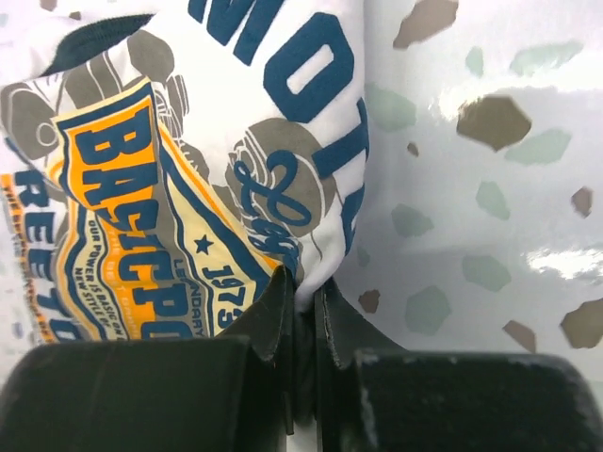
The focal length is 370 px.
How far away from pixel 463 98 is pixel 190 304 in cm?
13.6

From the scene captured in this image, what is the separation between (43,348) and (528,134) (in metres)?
0.126

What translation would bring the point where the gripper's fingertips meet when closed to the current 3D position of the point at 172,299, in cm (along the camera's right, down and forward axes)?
(-6.1, 1.3, 1.9)

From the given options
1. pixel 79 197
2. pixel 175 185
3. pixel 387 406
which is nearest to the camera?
pixel 387 406

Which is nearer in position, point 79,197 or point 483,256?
point 483,256

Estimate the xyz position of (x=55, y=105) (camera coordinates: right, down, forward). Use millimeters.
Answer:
(-113, -56, 163)

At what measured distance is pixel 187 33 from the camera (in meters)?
0.123

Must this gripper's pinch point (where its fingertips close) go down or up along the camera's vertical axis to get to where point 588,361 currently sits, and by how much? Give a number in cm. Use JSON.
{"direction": "down", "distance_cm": 2.4}

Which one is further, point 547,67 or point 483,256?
point 483,256

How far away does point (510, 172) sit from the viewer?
0.116 m

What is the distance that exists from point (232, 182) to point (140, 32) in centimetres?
6.9

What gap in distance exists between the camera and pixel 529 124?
11.1cm

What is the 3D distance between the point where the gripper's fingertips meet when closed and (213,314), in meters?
0.046

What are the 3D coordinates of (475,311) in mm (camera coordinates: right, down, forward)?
(59, 28, 131)

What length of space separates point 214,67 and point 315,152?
4.6cm

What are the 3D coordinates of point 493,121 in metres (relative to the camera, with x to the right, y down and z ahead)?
(0.057, -0.035, 0.115)

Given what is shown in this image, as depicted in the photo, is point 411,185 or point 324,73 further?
point 411,185

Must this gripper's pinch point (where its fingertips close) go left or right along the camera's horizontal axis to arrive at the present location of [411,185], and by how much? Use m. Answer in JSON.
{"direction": "right", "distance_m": 0.037}

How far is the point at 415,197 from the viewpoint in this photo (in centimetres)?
13.1

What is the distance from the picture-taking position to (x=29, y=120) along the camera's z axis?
0.168m

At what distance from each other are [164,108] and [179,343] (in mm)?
128

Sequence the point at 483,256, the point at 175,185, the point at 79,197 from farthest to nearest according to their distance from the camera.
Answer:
1. the point at 79,197
2. the point at 175,185
3. the point at 483,256

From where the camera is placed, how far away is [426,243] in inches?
5.24

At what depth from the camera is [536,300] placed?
121 millimetres

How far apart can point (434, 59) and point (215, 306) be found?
127mm

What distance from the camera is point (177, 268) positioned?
162 millimetres

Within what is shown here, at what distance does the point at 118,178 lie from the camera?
6.31 inches
